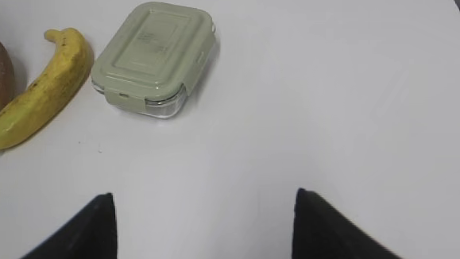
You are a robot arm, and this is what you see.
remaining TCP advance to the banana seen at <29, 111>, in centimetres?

26.9cm.

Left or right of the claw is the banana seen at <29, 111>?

Left.

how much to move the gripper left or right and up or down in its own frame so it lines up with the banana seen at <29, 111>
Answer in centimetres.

Left by 16.7cm, down by 6.2cm.

